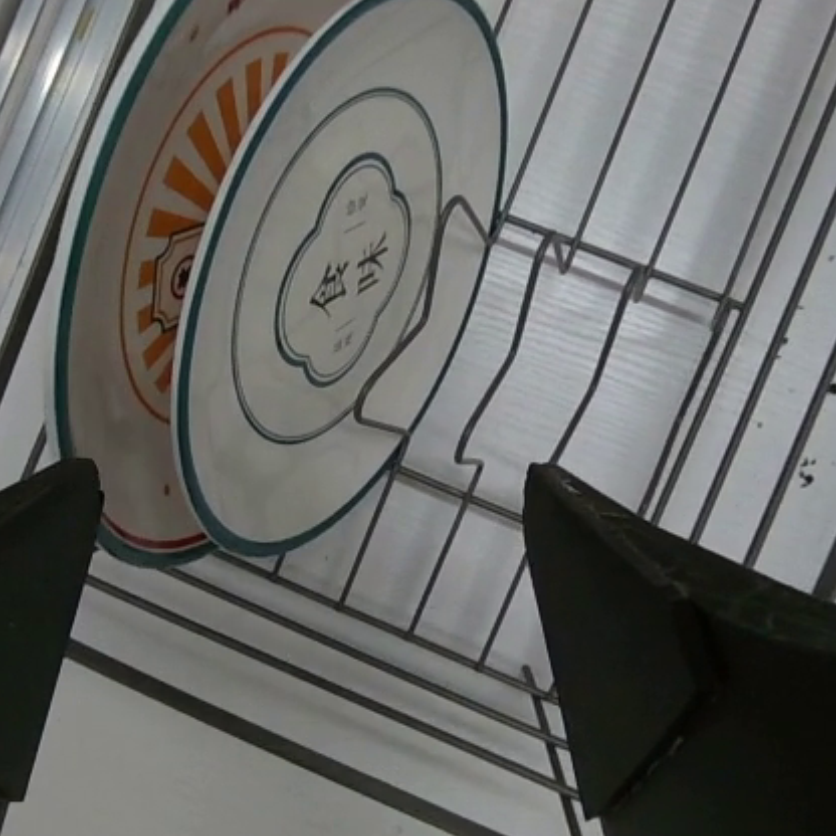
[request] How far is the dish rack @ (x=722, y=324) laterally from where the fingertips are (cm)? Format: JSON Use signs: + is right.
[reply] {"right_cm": 16.6}
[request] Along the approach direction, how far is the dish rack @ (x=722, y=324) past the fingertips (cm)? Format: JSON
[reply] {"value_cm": 14.9}
